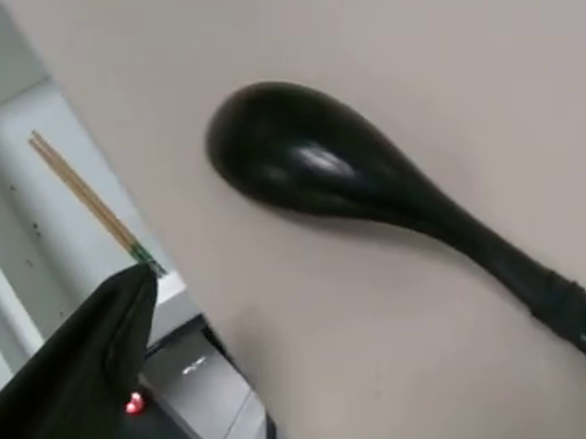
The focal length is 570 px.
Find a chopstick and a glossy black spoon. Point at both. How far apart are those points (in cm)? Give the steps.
Chopstick: at (37, 143), depth ~ 58.3 cm
Glossy black spoon: at (300, 154), depth ~ 15.6 cm
Offset in the image plane ~ 32.0 cm
Depth offset = 58.3 - 15.6 = 42.7 cm
Distance = sqrt(offset in the image plane**2 + depth offset**2) = sqrt(32.0**2 + 42.7**2) = 53.4 cm
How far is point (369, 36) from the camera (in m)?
0.184
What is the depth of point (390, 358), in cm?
17.2
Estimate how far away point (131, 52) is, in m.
0.179
